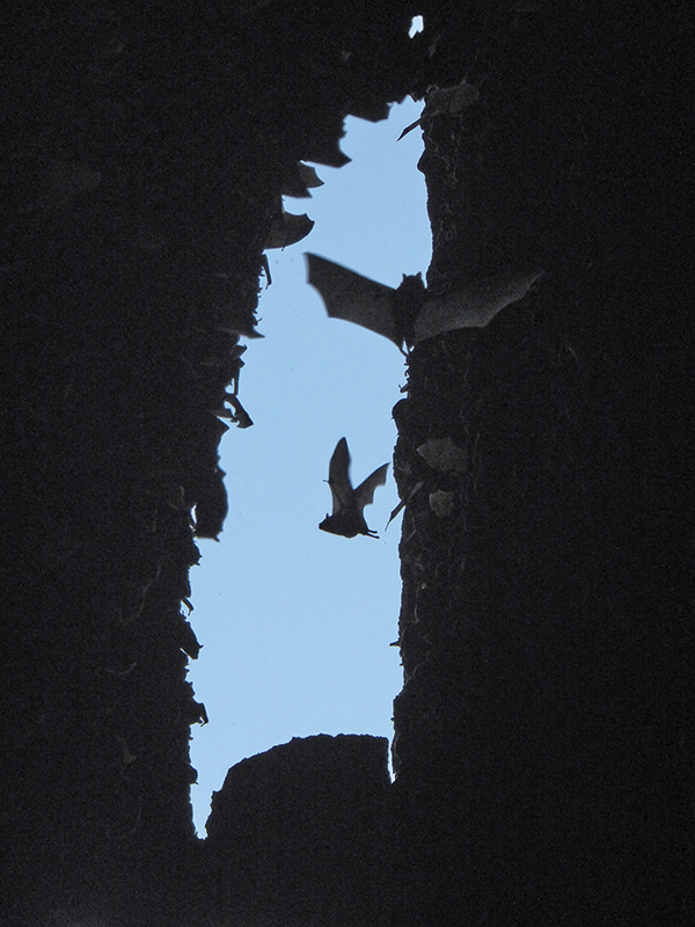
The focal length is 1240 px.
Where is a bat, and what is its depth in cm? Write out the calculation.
Position in the image: (412, 300)
Edge pixels: (320, 296), (521, 298)
Size in pixels = sqrt((521 - 320)**2 + (298 - 296)**2) = 201 px
True size ~ 27.0 cm
Depth = focal length * true size / size in pixels = 1240 * 27.0 / 201 = 166.6 cm
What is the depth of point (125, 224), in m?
1.717
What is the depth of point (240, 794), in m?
1.514
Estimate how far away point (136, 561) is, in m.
1.617
